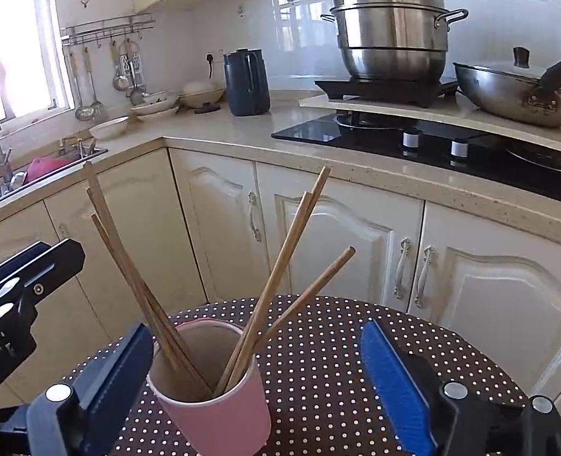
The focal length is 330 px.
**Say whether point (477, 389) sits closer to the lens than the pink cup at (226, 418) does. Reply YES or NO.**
NO

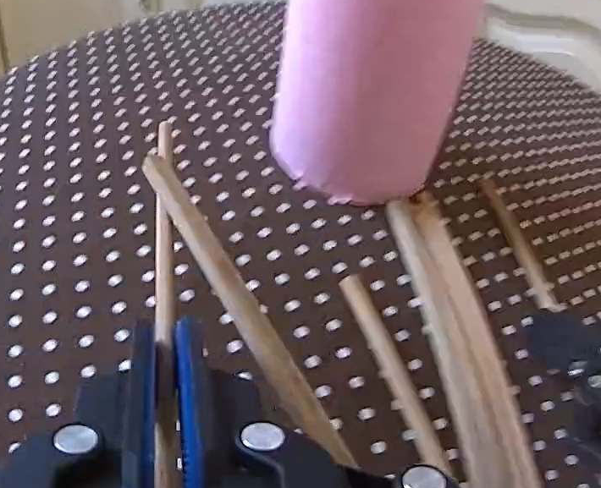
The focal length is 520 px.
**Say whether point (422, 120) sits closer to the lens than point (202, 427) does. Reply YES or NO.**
NO

